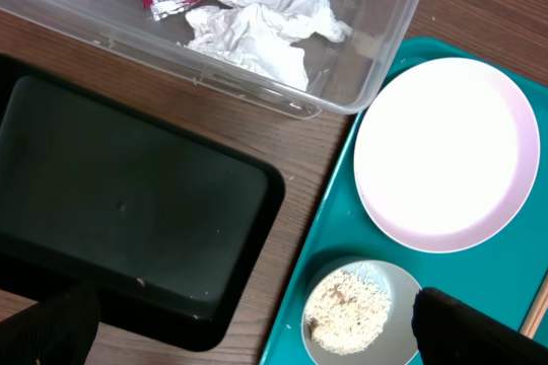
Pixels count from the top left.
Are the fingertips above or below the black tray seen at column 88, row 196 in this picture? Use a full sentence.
In the picture, the fingertips are below the black tray seen at column 88, row 196.
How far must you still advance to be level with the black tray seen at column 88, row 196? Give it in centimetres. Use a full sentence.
The forward distance from the fingertips along the tool axis to the black tray seen at column 88, row 196 is 20.3 centimetres.
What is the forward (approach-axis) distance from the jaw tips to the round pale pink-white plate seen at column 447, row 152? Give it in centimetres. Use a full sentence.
Depth-wise, along the approach, the round pale pink-white plate seen at column 447, row 152 lies in front of the fingers by 24.0 centimetres.
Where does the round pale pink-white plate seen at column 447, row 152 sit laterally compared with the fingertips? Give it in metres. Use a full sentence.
The lateral move that lines the hand up with the round pale pink-white plate seen at column 447, row 152 is 0.190 metres right.
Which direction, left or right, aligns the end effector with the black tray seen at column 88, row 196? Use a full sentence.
To bring the tool in line with the black tray seen at column 88, row 196, nudge it left.
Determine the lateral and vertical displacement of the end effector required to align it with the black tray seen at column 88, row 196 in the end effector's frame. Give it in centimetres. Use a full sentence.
The alignment correction needed for the black tray seen at column 88, row 196 in the gripper's frame is 16.0 centimetres left and 7.6 centimetres down.
